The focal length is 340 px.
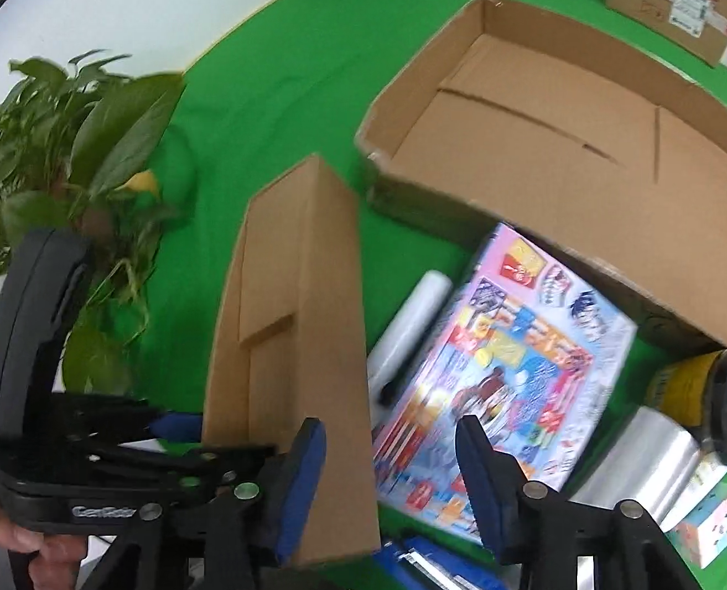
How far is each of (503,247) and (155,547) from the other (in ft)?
0.75

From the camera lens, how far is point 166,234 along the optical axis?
367 mm

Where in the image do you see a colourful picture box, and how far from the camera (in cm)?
(506, 372), 18.7 cm

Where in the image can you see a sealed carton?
[676, 3]

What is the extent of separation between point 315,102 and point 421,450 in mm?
393

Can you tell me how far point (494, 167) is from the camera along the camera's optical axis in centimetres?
29.0

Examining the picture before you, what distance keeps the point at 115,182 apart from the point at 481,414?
320 mm

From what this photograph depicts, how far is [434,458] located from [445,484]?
0.02 m

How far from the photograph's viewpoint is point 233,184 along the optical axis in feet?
1.18

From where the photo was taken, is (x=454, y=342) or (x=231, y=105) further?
(x=231, y=105)

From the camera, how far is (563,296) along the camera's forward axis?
0.649 feet

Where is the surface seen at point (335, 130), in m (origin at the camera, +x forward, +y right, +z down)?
(0.349, -0.034, -0.183)

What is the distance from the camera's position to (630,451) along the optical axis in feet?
0.52

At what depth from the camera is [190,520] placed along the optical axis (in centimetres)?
6.3

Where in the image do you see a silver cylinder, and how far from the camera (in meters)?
[649, 459], 0.145 meters

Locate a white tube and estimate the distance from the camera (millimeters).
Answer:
(410,328), 240 millimeters

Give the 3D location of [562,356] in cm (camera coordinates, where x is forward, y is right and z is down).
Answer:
(18.5, 12.4, 3.6)

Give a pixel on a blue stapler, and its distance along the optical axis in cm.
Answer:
[444, 576], 18.4 cm

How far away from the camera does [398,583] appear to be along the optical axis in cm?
20.9

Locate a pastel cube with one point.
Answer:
(712, 522)

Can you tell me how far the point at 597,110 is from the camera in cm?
28.6

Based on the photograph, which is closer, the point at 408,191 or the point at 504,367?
the point at 504,367
